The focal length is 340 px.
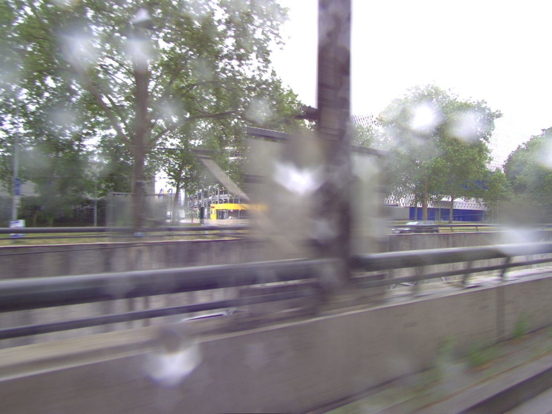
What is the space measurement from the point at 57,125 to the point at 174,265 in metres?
24.2

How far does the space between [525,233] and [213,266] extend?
2111cm

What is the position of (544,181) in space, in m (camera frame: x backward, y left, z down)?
(-56.77, -42.76, -3.90)

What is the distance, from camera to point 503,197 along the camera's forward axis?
7956cm

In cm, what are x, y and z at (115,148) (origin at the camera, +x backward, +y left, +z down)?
(-3218, 1557, -544)

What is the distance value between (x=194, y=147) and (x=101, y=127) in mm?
12955

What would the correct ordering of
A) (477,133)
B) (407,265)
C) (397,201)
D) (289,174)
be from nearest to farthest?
(407,265)
(289,174)
(477,133)
(397,201)

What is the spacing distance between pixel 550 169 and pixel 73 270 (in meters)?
68.3

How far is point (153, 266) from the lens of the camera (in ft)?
30.3

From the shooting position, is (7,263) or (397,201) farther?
(397,201)

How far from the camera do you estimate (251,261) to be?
11.1 meters

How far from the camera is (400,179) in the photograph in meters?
55.7

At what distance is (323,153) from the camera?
43.1m

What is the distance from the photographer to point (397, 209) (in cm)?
7713

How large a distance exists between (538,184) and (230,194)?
51258 millimetres

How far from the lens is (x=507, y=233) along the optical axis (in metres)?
20.7

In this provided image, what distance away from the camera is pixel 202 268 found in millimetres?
10031

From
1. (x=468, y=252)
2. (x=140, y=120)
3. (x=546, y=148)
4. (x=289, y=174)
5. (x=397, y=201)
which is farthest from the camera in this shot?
(x=397, y=201)

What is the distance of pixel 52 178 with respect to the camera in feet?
87.6

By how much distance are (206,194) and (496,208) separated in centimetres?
7333

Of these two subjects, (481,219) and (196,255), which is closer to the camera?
(196,255)

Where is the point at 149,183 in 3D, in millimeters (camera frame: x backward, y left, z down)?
(-7123, 2714, -494)

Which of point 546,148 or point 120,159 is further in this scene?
point 546,148
